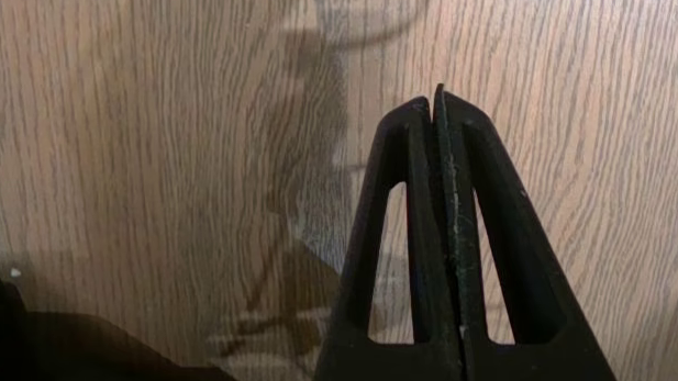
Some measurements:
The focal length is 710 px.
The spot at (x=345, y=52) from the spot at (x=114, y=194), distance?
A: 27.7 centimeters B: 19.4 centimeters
B

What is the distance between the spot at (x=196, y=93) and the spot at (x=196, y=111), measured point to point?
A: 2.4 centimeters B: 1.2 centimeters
B

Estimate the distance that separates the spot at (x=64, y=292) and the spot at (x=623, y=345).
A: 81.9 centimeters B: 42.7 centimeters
B

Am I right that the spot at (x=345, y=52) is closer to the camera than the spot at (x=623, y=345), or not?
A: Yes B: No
A

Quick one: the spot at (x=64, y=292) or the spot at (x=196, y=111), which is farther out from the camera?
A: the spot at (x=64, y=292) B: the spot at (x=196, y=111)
A

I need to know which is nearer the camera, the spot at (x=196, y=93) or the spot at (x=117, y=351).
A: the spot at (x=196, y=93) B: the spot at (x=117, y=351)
A

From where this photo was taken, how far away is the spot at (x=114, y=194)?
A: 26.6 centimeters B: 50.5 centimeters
B

